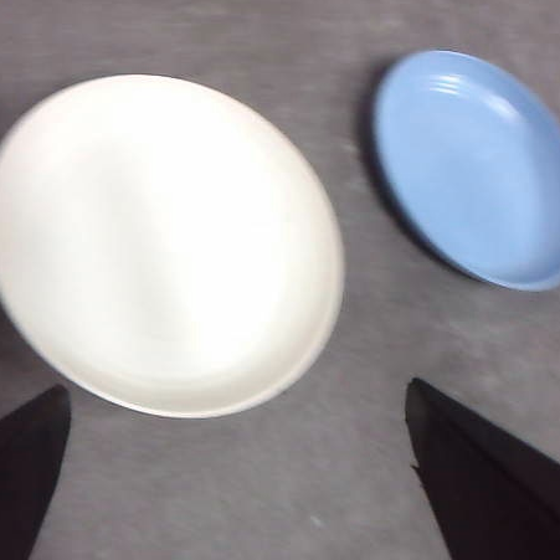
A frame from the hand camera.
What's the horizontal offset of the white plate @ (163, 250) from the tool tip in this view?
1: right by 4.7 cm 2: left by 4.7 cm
2
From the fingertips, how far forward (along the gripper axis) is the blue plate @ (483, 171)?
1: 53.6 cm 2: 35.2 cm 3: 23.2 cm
2
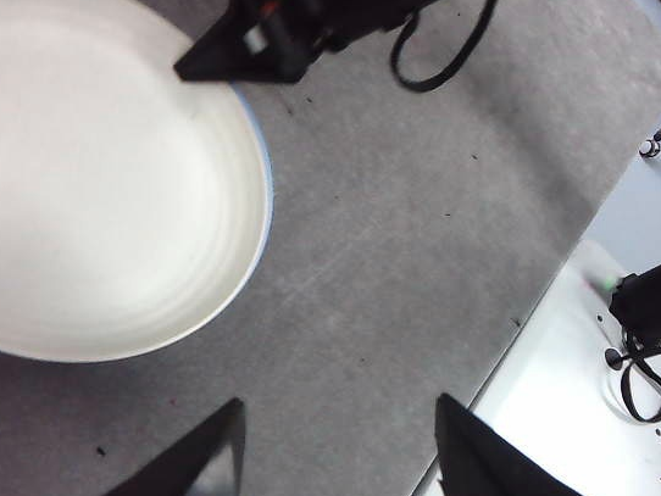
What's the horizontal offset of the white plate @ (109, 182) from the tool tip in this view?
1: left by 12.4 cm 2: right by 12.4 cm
1
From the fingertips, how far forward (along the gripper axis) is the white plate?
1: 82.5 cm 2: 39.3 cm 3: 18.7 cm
3
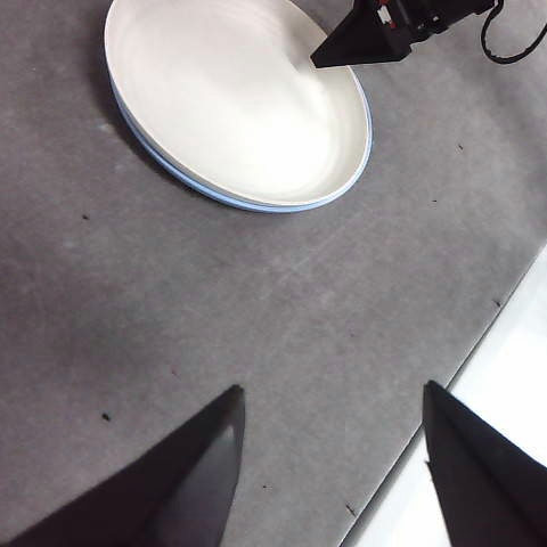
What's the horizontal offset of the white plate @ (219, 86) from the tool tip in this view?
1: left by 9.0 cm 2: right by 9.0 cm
1
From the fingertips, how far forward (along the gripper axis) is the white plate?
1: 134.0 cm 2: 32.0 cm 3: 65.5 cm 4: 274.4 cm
2
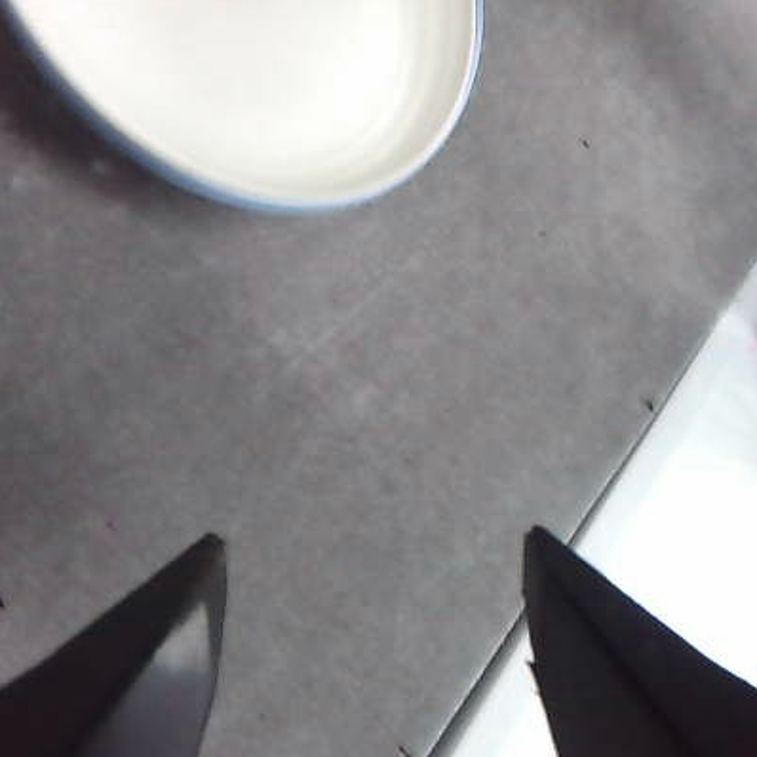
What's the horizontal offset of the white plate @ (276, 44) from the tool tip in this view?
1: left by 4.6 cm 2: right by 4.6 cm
1
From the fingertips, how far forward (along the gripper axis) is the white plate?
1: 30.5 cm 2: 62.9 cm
1
